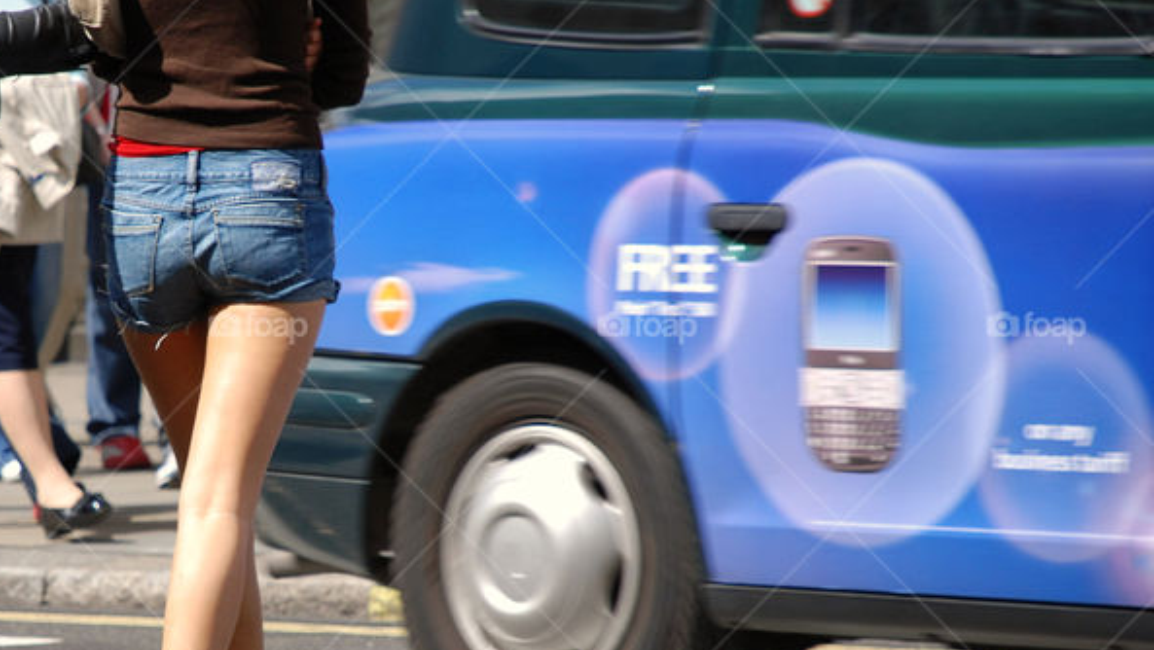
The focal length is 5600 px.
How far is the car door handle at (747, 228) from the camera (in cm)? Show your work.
Endpoints: (707, 221), (787, 222)
Real size ≈ 14.5 cm
Apparent size = √((787 − 707)² + (222 − 221)²) = 80 px
Depth = focal length × real size / apparent size = 5600 × 14.5 / 80 = 1015.0 cm
